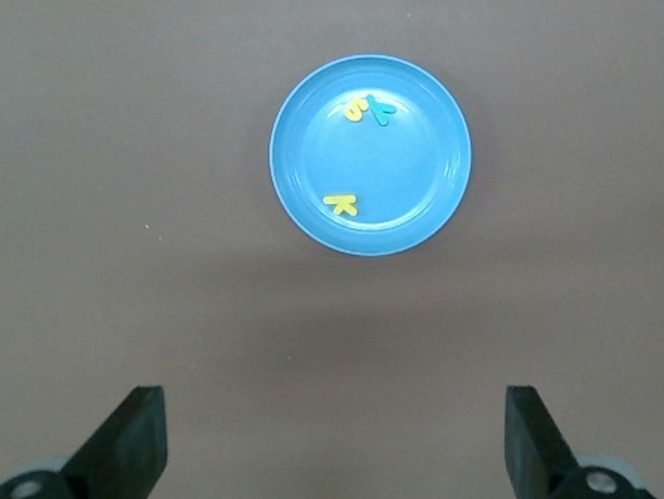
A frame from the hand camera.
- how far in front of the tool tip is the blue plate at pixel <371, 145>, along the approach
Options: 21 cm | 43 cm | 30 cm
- 43 cm
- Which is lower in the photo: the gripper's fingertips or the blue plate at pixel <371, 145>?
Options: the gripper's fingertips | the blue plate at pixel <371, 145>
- the gripper's fingertips
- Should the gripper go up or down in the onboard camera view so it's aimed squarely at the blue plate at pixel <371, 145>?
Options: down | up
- up
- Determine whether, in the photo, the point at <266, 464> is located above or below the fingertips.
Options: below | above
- below
